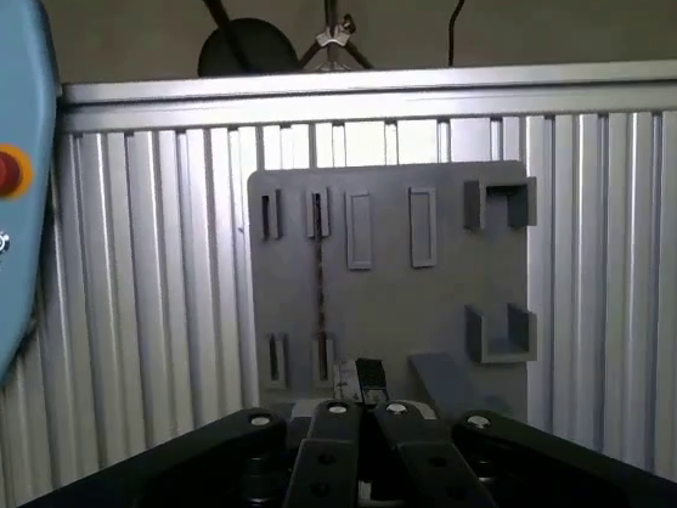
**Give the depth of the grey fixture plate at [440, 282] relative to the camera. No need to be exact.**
Looking through the camera, the grey fixture plate at [440, 282] is about 364 mm away.

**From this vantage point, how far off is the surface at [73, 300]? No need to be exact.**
The distance between the lens and the surface at [73, 300] is 367 mm.

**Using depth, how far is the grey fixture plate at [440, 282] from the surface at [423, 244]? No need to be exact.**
The distance separating the grey fixture plate at [440, 282] and the surface at [423, 244] is roughly 33 mm.

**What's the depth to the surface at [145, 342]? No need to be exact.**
In camera coordinates, the surface at [145, 342] has a depth of 371 mm.

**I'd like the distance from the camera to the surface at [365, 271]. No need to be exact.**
The camera's distance to the surface at [365, 271] comes out to 362 mm.

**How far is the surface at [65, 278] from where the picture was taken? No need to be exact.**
The camera sees the surface at [65, 278] at a depth of 365 mm.

